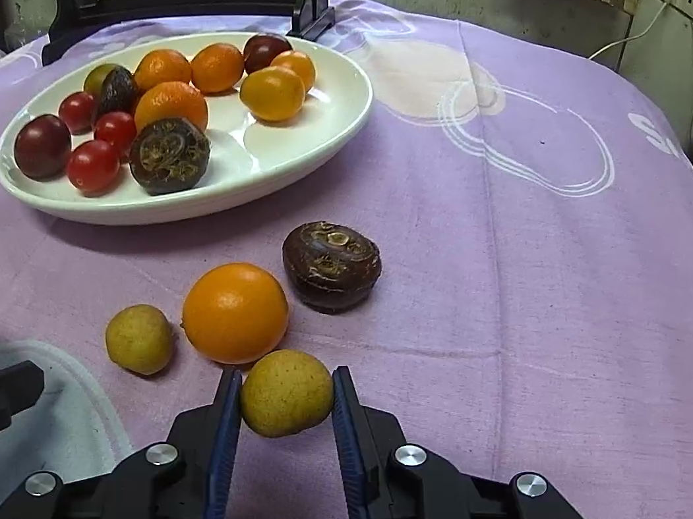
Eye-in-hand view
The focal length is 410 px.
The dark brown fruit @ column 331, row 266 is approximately 0.04 m in width.
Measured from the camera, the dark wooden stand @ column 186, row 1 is 0.40 m away.
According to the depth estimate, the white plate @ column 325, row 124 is 0.25 m from the camera.
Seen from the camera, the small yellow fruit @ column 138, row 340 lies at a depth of 0.14 m.
